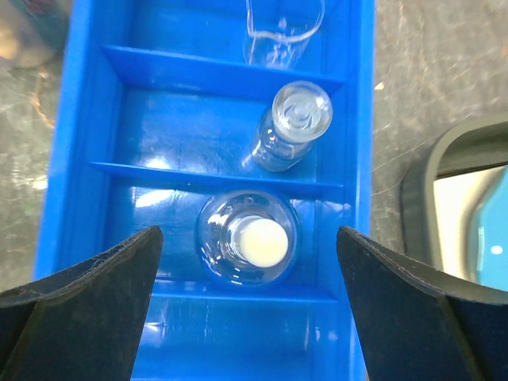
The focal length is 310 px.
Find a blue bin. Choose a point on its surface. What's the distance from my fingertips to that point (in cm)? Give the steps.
Where the fingertips would meet: pixel (248, 234), depth: about 14.9 cm
Blue bin: pixel (163, 102), depth: about 27.3 cm
Forward = object depth - fingertip depth = 27.3 - 14.9 = 12.4 cm
Right of the fingertips: about -7.7 cm
Down from the fingertips: about -9.9 cm
Total distance = sqrt(forward^2 + right^2 + down^2) = sqrt(12.4^2 + (-7.7)^2 + (-9.9)^2) = 17.6 cm
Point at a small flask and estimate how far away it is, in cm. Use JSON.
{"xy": [298, 117], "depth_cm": 19.4}
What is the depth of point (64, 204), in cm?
17.8
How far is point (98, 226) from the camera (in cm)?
24.2
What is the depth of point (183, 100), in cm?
27.6
